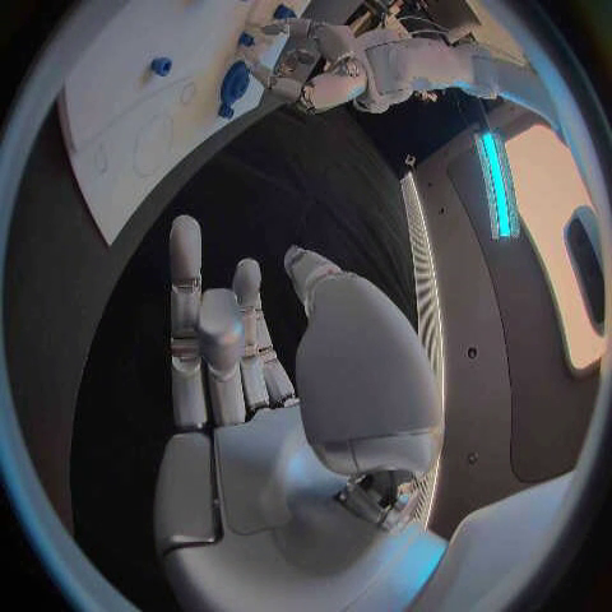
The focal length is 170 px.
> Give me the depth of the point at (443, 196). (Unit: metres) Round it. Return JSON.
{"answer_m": 1.8}
